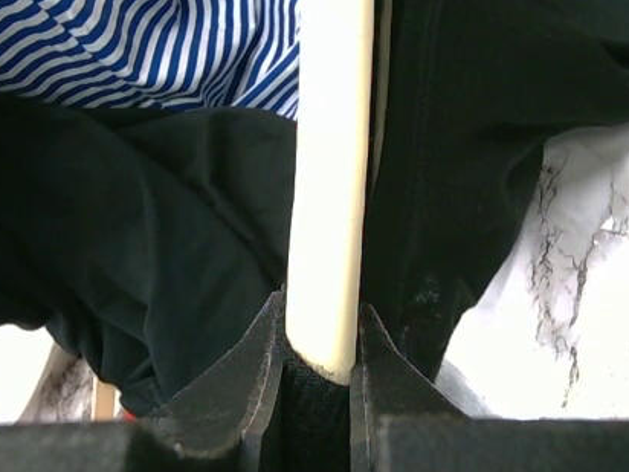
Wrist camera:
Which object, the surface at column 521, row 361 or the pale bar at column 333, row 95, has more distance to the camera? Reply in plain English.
The more distant is the surface at column 521, row 361.
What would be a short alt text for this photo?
Gripper above dark and striped cloth on marble
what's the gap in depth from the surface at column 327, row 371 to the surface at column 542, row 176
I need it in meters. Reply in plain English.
The gap is 0.213 m.
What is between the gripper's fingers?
The end of a long, pale bar
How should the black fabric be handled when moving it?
Pinch a fold of it firmly and lift slowly so it doesn't snag or drag other things along.
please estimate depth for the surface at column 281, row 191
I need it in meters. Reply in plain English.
Around 0.338 m.
